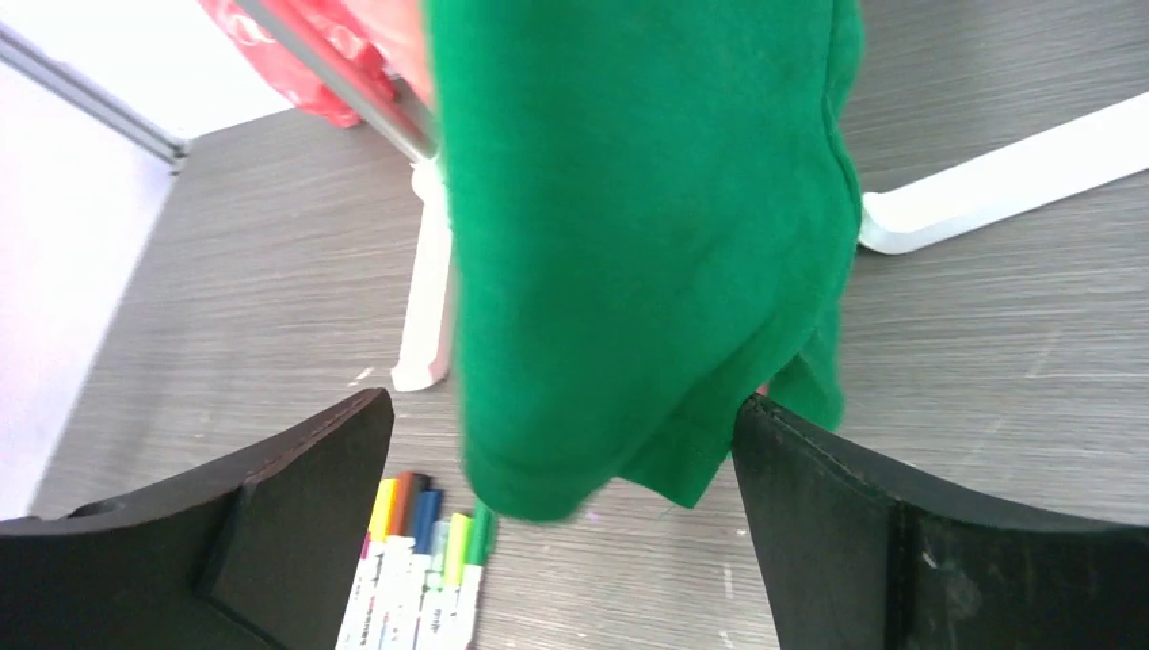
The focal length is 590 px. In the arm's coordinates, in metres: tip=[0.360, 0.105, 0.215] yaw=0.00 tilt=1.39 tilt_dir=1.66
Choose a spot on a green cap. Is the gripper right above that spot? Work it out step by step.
Green cap: at (480, 545)
Spot straight below the gripper: (724, 528)
Error right in the picture ≈ -0.149 m
Error up in the picture ≈ 0.001 m
Picture right, in the arm's axes = (cos(yaw), sin(yaw)) = (cos(0.00), sin(0.00)) = (1.000, 0.000)
Picture up, in the arm's axes = (-sin(yaw), cos(yaw)) = (0.000, 1.000)
Move = error right × picture right + error up × picture up = -0.149 × (1.000, 0.000) + 0.001 × (0.000, 1.000) = (-0.149, 0.001) m
Goal = tip + move = (0.360, 0.105) + (-0.149, 0.001) = (0.211, 0.106) m
Length of the move = √((-0.149)² + 0.001²) = 0.149 m
Lined up (within 0.02 m)? 0.149 ≥ 0.02, so no
